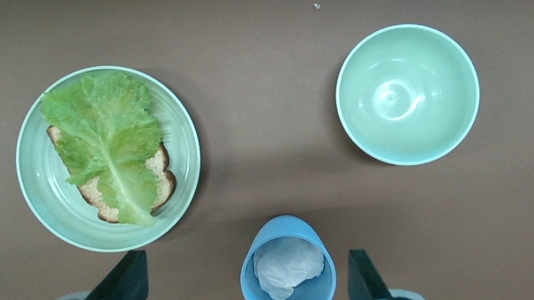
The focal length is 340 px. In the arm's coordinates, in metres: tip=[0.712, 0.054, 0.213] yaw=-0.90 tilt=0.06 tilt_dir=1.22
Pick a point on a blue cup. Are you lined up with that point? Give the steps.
Blue cup: pixel (312, 296)
Where the gripper would land: (268, 177)
Gap right in the picture ≈ 0.042 m
Gap up in the picture ≈ -0.100 m
Picture right, in the arm's axes = (cos(yaw), sin(yaw)) = (cos(-0.90), sin(-0.90)) = (0.622, -0.783)
Picture up, in the arm's axes = (-sin(yaw), cos(yaw)) = (0.783, 0.622)
Move = gap right × picture right + gap up × picture up = 0.042 × (0.622, -0.783) + (-0.100) × (0.783, 0.622) = (-0.052, -0.095) m
New position = tip + move = (0.712, 0.054) + (-0.052, -0.095) = (0.660, -0.041) m
Length of the move = √((-0.052)² + (-0.095)²) = 0.108 m
Lined up (within 0.02 m)? 0.108 ≥ 0.02, so no
